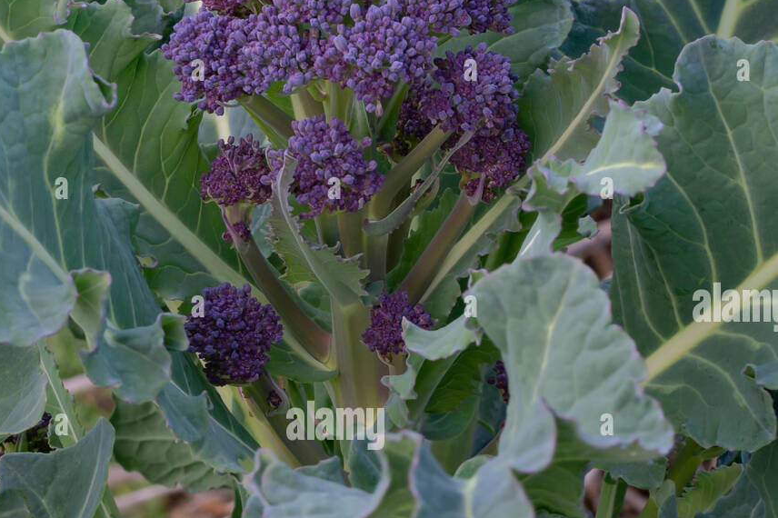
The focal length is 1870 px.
* **true distance the small purple floret at column 330, row 166 to the point at column 658, row 323:** 12.4 centimetres
* **estimated depth of the small purple floret at column 330, row 166:** 55.8 centimetres
* **the point at column 658, row 323 depth (from camera):** 60.7 centimetres
* **camera depth of the point at column 9, row 373:** 60.3 centimetres
* **the point at column 508, row 157 z distance from camera:** 59.6 centimetres
* **the point at column 237, row 184 depth from viewpoint:** 60.3 centimetres
